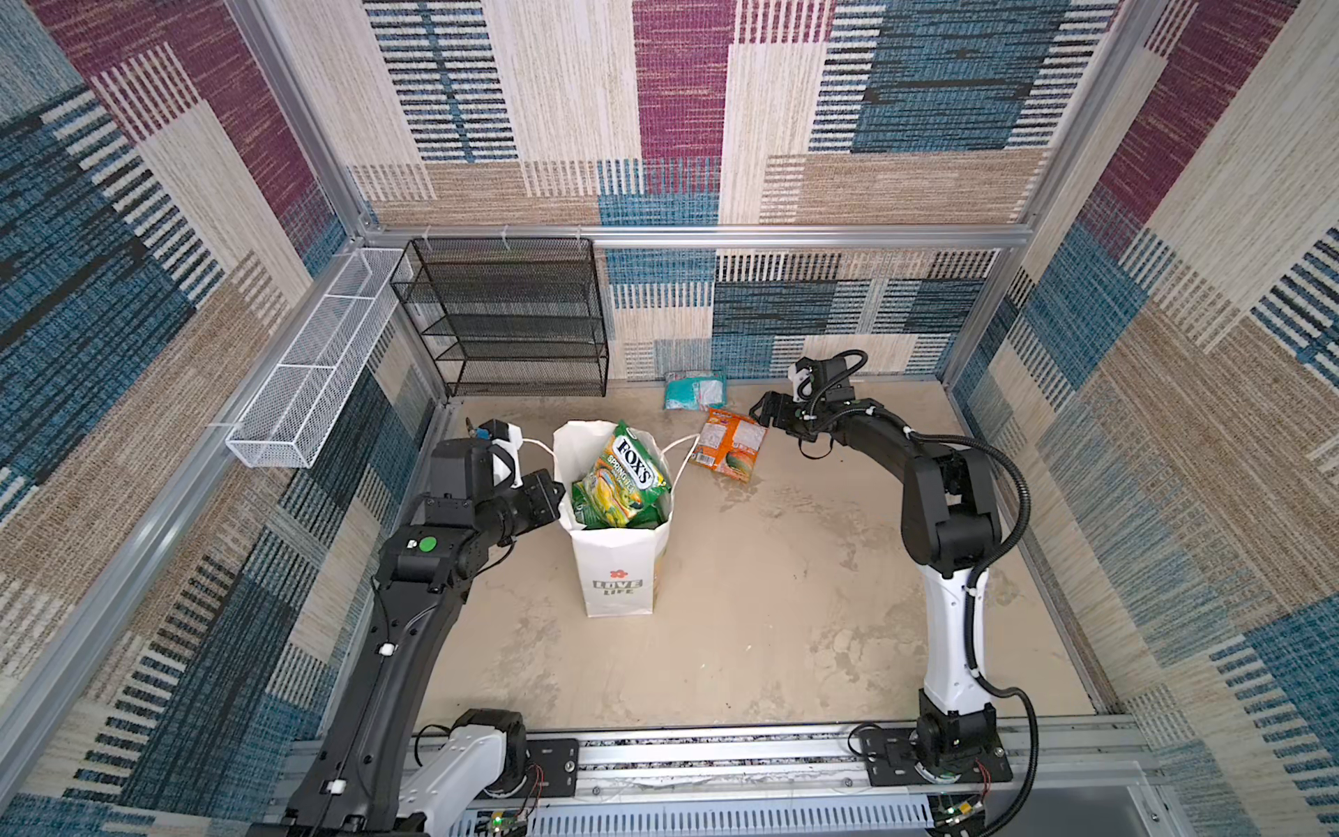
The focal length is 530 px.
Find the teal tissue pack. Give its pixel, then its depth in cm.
(680, 393), 118.8 cm
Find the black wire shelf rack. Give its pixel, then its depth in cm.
(498, 317), 112.5 cm
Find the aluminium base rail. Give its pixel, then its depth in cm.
(717, 769), 75.6 cm
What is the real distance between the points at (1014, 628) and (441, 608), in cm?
89.8
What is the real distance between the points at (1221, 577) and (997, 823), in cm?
42.3
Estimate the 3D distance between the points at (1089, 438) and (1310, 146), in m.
0.436
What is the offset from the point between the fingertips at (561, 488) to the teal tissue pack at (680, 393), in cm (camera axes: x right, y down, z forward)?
17.2, -17.0, 43.6
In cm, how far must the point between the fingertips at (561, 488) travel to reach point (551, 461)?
4.4
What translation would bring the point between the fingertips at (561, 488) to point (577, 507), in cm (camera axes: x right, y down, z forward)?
0.2, 4.1, 10.3
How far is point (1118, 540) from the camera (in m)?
0.804
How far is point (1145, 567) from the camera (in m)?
0.760
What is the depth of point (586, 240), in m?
0.942
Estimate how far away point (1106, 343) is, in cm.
81.9
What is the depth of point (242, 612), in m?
0.688
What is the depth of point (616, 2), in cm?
71.1
